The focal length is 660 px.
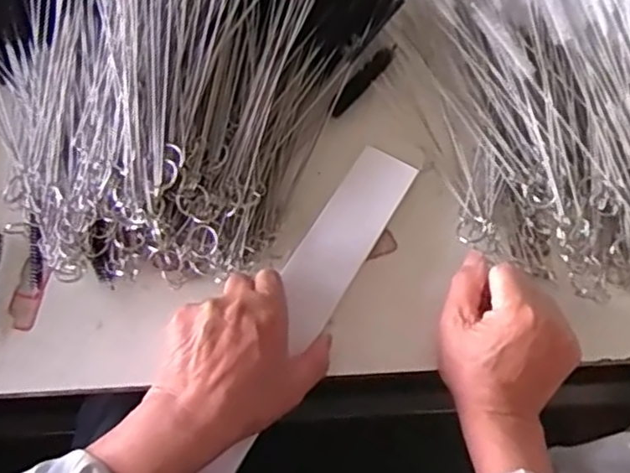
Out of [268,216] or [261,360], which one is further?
[268,216]

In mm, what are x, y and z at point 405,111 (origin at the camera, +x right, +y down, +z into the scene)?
(82, -113, 599)

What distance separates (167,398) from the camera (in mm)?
423

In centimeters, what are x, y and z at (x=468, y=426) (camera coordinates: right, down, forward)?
(10.9, 13.5, 47.3)

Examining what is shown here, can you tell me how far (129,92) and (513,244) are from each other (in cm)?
33.6

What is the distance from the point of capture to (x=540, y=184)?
56.2 cm

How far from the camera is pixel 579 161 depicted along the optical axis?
22.24 inches

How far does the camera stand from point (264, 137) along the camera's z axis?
1.762 ft

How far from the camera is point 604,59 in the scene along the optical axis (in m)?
0.58

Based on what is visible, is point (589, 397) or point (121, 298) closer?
point (121, 298)

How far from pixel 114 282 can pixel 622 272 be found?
40.9cm

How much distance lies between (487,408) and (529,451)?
0.04 m

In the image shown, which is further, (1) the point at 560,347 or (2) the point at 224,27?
(2) the point at 224,27

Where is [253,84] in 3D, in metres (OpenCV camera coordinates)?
(-0.051, -0.125, 0.539)

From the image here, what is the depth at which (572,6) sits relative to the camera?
58.7 cm

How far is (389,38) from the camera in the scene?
60.5 cm

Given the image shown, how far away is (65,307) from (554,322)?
36.6 cm

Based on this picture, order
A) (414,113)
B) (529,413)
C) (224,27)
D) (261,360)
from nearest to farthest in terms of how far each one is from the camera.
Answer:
(261,360)
(529,413)
(224,27)
(414,113)

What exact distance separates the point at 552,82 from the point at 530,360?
0.26 metres

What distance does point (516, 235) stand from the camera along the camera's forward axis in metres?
0.56

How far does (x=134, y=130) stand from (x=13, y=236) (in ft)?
0.45

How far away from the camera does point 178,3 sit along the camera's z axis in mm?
526

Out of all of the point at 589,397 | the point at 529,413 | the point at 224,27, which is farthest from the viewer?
the point at 589,397
